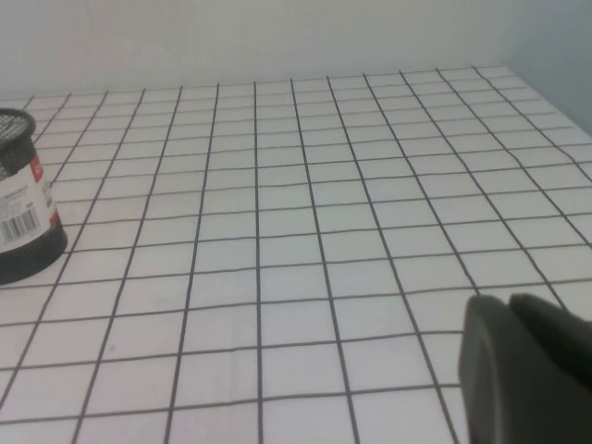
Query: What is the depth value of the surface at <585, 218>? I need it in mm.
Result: 445 mm.
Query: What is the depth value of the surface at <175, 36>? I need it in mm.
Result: 724 mm.
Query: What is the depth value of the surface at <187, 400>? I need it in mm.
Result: 311 mm.
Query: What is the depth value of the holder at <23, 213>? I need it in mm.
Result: 393 mm.
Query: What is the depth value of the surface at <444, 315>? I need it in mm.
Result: 358 mm.
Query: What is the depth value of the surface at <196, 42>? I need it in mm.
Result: 729 mm.
